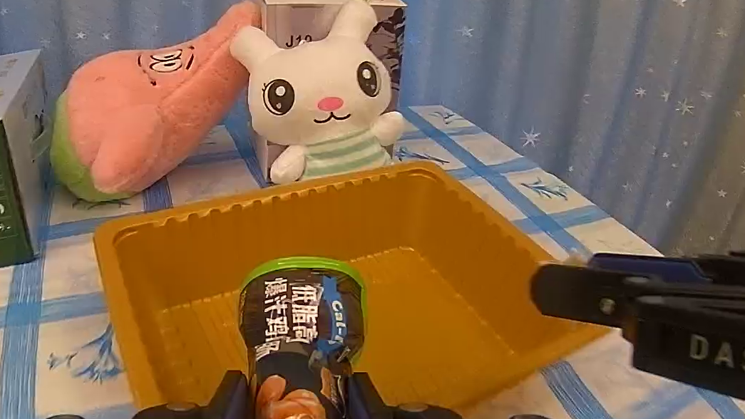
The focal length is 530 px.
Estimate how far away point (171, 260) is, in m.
0.36
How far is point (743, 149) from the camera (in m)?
0.84
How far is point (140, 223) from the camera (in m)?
0.34
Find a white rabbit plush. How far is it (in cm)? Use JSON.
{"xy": [315, 98], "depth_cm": 41.2}
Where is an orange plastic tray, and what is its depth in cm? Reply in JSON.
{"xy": [454, 330], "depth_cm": 36.6}
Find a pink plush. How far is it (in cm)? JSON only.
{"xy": [137, 111], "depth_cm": 43.9}
